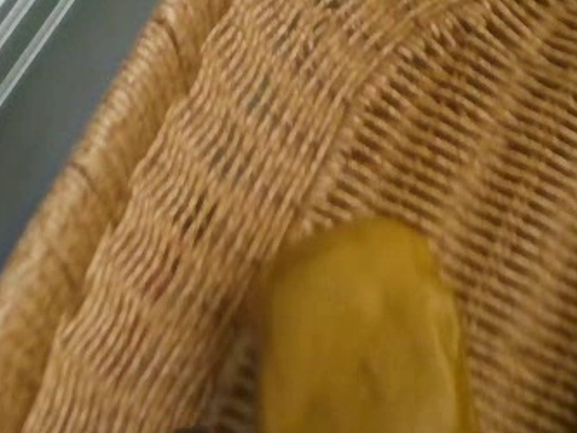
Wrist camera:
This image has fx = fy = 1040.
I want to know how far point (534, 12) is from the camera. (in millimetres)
I'd estimate 350 mm.

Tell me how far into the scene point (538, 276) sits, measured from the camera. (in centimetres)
Its depth is about 31.1 cm.

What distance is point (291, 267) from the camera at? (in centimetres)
Close to 26.5 cm.

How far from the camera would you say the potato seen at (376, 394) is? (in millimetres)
Roughly 246 mm from the viewpoint.

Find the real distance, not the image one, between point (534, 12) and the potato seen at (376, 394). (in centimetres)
16.1 cm

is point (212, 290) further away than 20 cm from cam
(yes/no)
Yes

